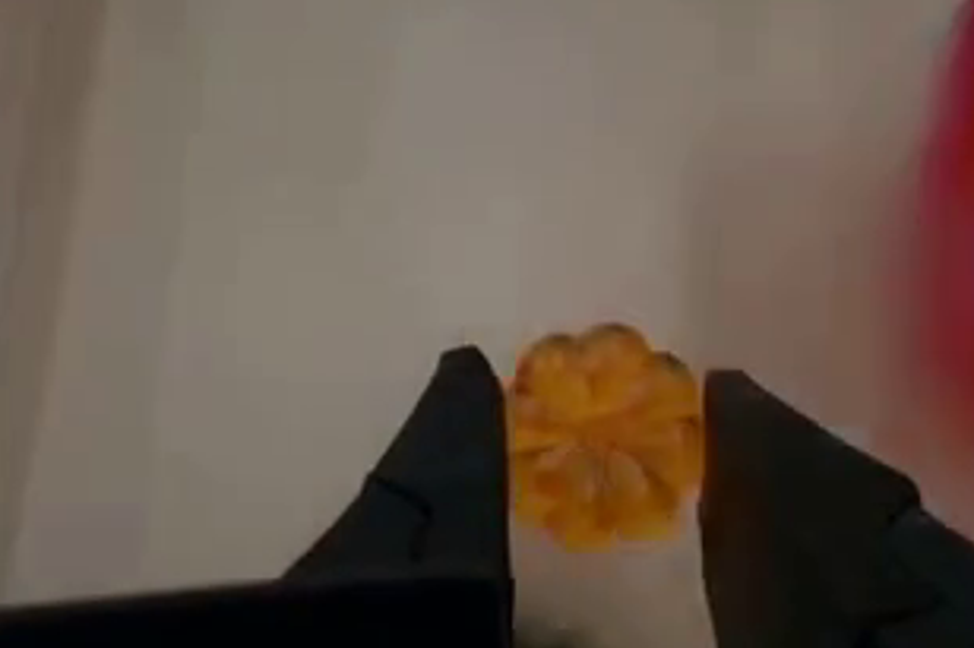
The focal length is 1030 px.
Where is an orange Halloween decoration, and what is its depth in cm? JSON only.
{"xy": [605, 396], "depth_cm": 10.7}
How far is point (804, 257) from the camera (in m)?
0.178
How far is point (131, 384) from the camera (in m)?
0.168
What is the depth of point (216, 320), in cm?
17.2
